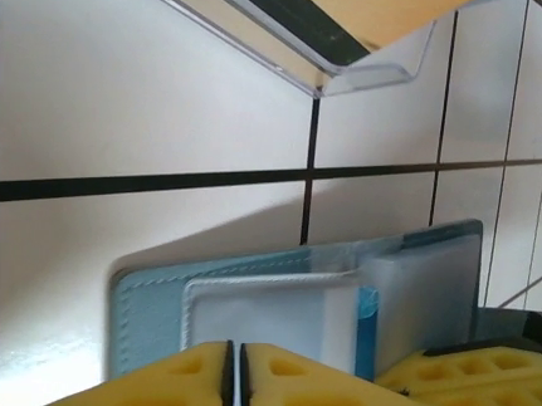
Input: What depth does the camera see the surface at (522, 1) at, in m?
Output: 0.290 m
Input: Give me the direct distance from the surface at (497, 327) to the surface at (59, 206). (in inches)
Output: 6.9 in
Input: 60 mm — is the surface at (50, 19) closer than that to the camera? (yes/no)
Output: no
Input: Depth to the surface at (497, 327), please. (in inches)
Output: 8.0 in
